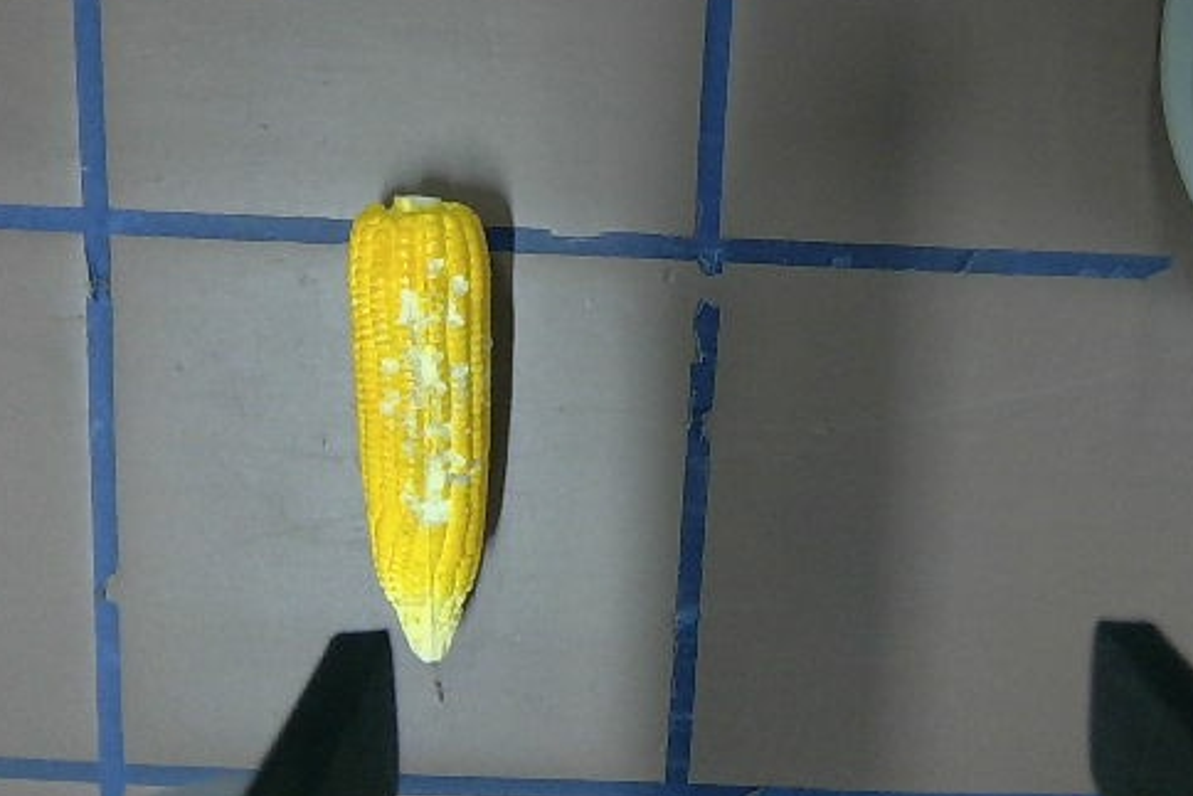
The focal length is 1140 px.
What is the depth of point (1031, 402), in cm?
46.3
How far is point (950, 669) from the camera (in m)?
0.483
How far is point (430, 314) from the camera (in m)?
0.404
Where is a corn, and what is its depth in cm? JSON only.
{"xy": [417, 252], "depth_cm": 40.1}
